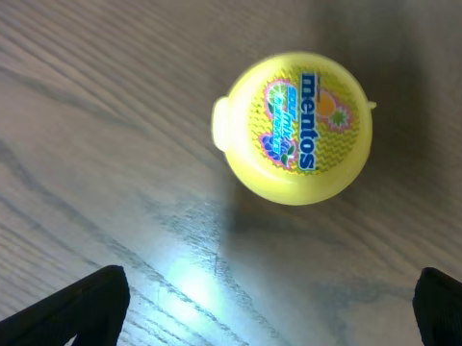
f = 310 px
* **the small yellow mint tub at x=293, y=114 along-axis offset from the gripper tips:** 0.033 m
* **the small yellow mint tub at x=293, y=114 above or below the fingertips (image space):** above
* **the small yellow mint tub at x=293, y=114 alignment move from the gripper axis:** 0.009 m to the right and 0.044 m up
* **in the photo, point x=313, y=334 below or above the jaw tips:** below
